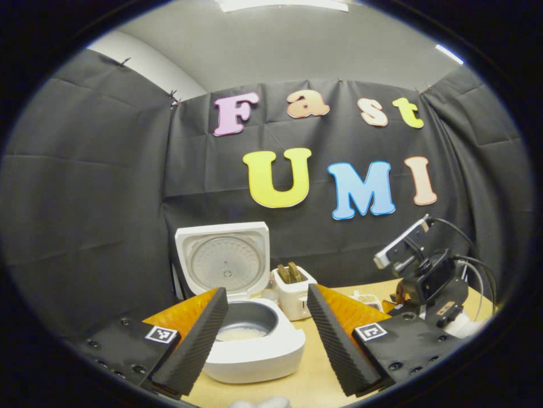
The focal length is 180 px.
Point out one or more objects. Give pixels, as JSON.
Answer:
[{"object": "cooker", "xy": [257, 345]}]

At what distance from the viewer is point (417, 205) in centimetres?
80.8

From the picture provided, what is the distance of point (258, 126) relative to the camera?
972 mm

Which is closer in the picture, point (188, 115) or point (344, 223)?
point (344, 223)

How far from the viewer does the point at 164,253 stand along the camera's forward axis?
0.897 metres

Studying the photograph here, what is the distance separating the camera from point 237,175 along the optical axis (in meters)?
0.959

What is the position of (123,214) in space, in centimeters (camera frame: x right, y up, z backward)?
(-72.5, -5.5, -66.3)

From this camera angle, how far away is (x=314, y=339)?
1.328 feet

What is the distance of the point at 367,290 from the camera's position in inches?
25.93

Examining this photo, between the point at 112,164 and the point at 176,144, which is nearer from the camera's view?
the point at 112,164

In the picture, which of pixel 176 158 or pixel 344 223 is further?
pixel 176 158

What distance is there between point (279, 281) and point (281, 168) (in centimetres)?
63.0

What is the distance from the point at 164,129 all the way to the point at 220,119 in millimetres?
415

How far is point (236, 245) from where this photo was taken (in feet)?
1.576

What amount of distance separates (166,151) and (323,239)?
1162 millimetres

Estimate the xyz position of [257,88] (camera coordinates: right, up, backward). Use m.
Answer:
(-0.087, 0.914, -1.011)

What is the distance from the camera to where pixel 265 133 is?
962 millimetres

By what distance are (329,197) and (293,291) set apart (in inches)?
22.16
